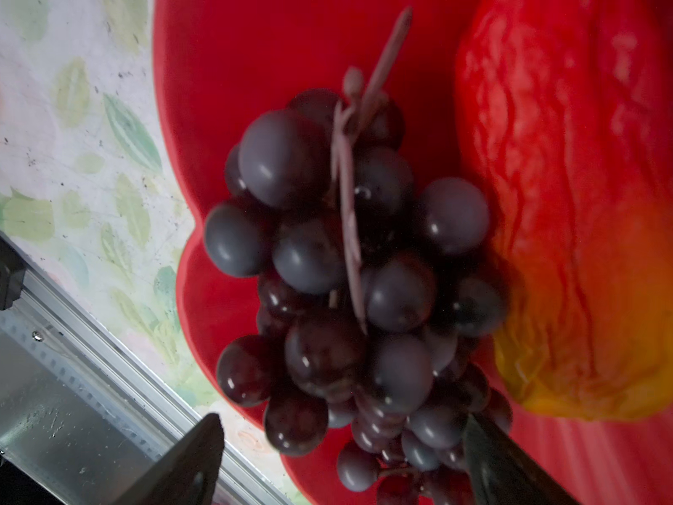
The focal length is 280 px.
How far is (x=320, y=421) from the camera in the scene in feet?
0.261

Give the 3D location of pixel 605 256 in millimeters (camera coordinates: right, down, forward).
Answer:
(60, 1, 61)

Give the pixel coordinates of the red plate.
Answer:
(253, 53)

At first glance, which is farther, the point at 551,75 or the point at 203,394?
the point at 203,394

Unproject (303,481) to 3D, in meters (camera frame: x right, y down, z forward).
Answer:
(-0.014, 0.092, 0.117)

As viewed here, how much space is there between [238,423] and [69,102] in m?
0.210

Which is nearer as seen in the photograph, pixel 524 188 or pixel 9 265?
pixel 524 188

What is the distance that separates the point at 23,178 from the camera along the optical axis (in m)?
0.177

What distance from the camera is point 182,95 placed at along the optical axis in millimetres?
70

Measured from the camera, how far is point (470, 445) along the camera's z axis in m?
0.081

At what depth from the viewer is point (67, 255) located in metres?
0.195

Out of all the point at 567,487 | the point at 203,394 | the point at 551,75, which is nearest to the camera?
the point at 551,75

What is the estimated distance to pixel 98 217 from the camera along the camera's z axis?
0.171 metres

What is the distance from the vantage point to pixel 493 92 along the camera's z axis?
6.2cm

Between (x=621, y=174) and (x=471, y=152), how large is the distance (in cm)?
2.9

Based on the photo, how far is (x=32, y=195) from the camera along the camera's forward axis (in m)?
0.181

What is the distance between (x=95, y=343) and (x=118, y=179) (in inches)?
6.14

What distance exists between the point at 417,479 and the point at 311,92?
140 mm
